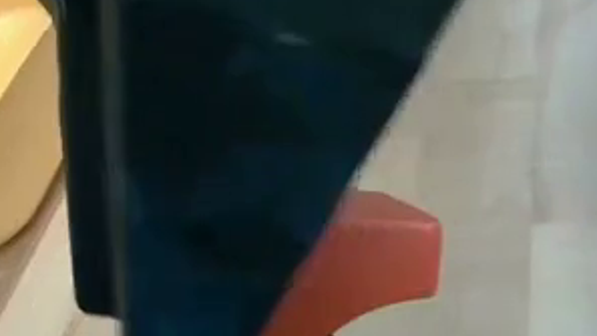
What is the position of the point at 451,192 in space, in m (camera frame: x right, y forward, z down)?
(0.066, 0.309, 0.012)

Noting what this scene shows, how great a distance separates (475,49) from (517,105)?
0.167 feet

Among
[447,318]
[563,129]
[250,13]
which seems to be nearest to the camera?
[250,13]

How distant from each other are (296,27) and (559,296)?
0.24 meters

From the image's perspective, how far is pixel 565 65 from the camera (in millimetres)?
354

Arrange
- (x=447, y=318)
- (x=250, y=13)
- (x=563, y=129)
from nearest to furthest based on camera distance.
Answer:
(x=250, y=13)
(x=447, y=318)
(x=563, y=129)

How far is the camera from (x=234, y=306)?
0.213 ft

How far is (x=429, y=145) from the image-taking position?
332 millimetres

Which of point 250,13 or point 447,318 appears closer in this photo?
point 250,13

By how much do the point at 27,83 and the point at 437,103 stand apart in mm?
210

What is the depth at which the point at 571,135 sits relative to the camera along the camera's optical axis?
32.0 centimetres

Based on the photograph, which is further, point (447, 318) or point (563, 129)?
point (563, 129)

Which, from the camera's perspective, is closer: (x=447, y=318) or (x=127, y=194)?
(x=127, y=194)

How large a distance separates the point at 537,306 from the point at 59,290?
0.21m

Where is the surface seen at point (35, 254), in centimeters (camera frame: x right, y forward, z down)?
(-14.2, 32.7, 4.6)

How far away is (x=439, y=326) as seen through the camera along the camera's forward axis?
26.2cm

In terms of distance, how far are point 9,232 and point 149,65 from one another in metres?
0.31

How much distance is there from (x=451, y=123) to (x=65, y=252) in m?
0.21

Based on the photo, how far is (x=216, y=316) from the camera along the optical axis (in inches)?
2.54

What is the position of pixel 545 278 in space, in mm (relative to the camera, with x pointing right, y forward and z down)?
(93, 270, 44)

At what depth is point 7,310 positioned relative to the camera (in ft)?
0.99

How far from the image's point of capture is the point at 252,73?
58 millimetres

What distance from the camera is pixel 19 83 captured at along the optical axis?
0.31 m
